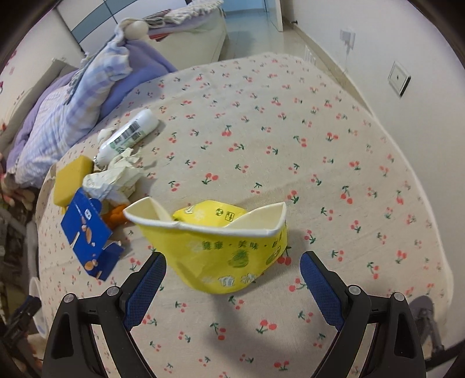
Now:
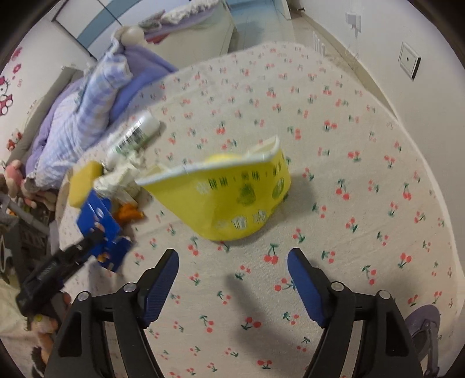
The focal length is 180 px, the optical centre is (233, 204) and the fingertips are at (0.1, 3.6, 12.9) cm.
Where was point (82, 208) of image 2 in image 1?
[67, 208]
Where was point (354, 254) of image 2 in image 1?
[359, 253]
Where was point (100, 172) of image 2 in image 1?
[90, 169]
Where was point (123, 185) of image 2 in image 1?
[120, 184]
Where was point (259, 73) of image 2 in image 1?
[262, 82]
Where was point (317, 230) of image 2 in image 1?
[326, 231]
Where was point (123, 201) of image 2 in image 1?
[117, 201]
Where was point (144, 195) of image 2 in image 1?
[139, 194]
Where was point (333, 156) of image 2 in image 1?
[336, 165]
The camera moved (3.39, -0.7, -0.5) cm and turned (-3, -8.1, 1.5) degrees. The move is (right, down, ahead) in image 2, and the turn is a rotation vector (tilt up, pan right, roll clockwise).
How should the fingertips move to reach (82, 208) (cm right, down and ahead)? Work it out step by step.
In image 1: (67, 208)
Lens distortion: noticeable, but triangulation still works here
With the camera's turn undone = (67, 208) rotated by (3, 8.1, -1.5) degrees = (109, 202)
Parallax in x = 109 - 82 = 27 px
Pixels from centre = 109 - 233 = -124 px
Depth = (focal length * move right - pixels from centre * move ahead) / parallax = (180 * 3.39 - (-124) * (-0.5)) / 27 = (610.2 - 62) / 27 = 548.2 / 27 = 20.3 cm
Right of the camera: about -23.4 cm
Down from the camera: about 0.6 cm
Offset = (right, down, depth) - fingertips = (-23.4, 0.6, 20.3) - (0.1, 3.6, 12.9) = (-23.5, -3.0, 7.4) cm
Between the fingers? no
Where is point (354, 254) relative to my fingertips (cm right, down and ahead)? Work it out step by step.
In image 1: (359, 253)
Lens distortion: too large to triangulate
Depth by eye: about 12.0 cm
Right of the camera: about 10.0 cm
Down from the camera: about 4.2 cm
Offset = (right, down, depth) - fingertips = (10.0, 4.2, 12.0) - (0.1, 3.6, 12.9) = (9.9, 0.6, -0.9) cm
Between the fingers? no
